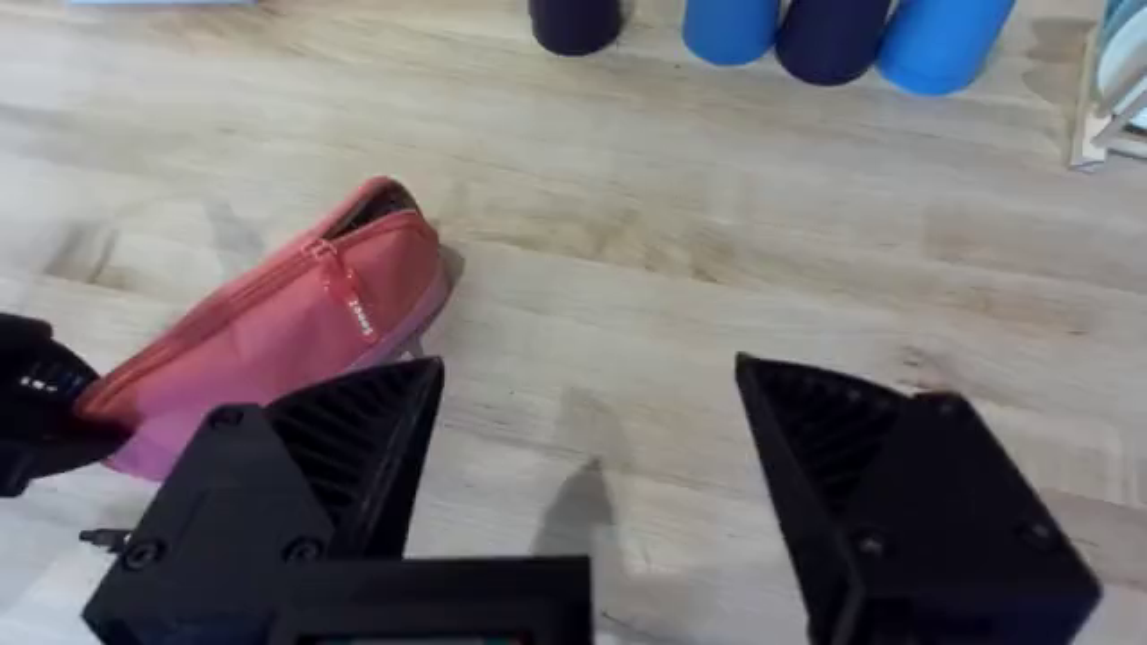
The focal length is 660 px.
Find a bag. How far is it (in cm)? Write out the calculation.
Pixel: (271, 332)
Edges: (108, 467), (435, 231)
Apparent span = sqrt((435 - 108)^2 + (467 - 231)^2) = 403 px
Actual span: about 22.8 cm
Depth = focal length * actual span / apparent span = 660 * 22.8 / 403 = 37.3 cm
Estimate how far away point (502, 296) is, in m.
0.45
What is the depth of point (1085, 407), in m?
0.40
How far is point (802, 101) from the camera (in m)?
0.49
